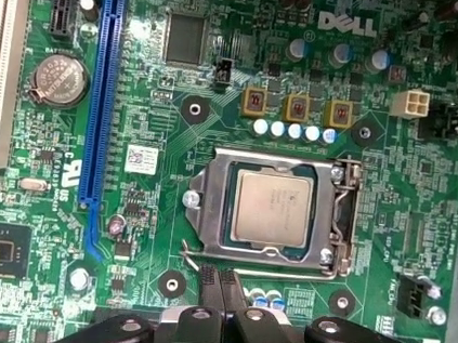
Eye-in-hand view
How wide does the hand have to open to take the cpu?
1) 5 cm 2) 3 cm
2)
So how far away from us is the cpu in this picture?
1) 10 cm 2) 18 cm 3) 6 cm 4) 31 cm
2)
The green motherboard @ [180, 97] and the cpu @ [271, 207]: distance?
1) 6 cm 2) 9 cm
1)
So how far away from us is the green motherboard in this picture?
1) 40 cm 2) 86 cm 3) 18 cm 4) 186 cm
3)
